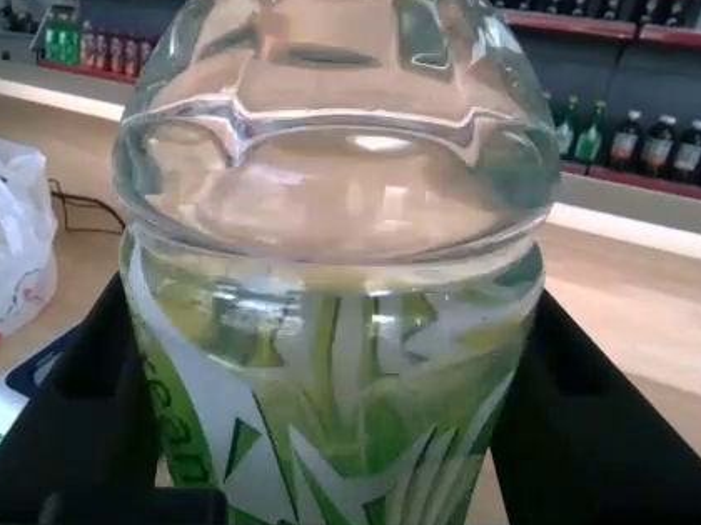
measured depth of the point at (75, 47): 217.7 centimeters
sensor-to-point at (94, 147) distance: 68.5 centimeters
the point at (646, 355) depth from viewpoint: 52.3 centimeters
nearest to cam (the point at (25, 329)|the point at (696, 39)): the point at (25, 329)
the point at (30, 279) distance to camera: 45.2 centimeters
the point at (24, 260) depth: 45.1 centimeters
